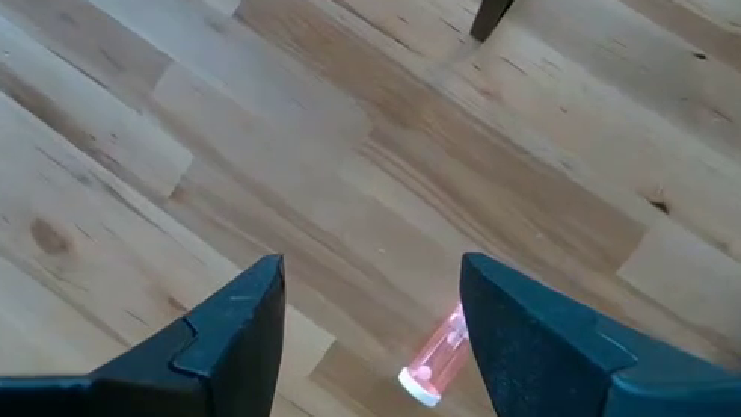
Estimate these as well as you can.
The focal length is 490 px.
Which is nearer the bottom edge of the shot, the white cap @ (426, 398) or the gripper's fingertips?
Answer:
the white cap @ (426, 398)
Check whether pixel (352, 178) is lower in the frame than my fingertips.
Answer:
no
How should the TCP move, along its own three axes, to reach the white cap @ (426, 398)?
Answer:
right: 43 mm / down: 161 mm / forward: 131 mm
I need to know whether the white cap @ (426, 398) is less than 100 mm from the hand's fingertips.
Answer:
no
